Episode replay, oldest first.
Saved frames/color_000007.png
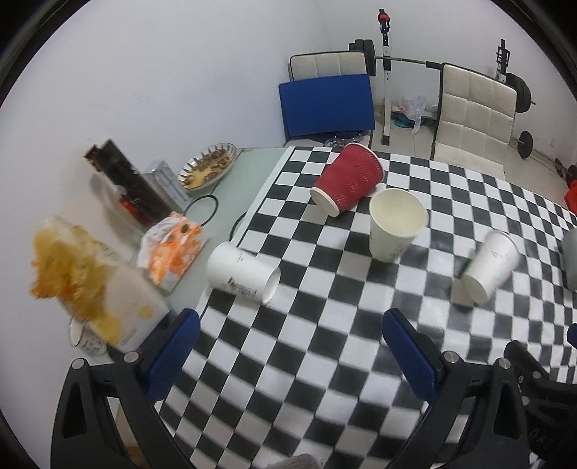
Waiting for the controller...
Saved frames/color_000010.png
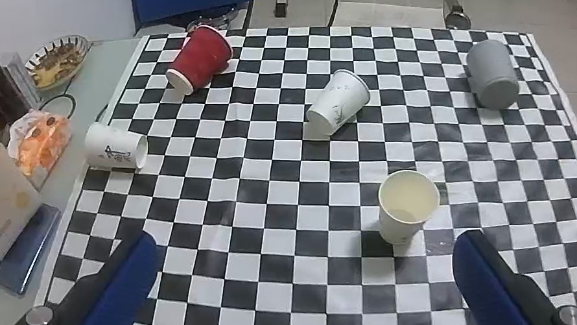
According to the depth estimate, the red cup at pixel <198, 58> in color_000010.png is 68.8 centimetres from the camera.
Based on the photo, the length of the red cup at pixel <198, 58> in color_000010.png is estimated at 13.5 centimetres.
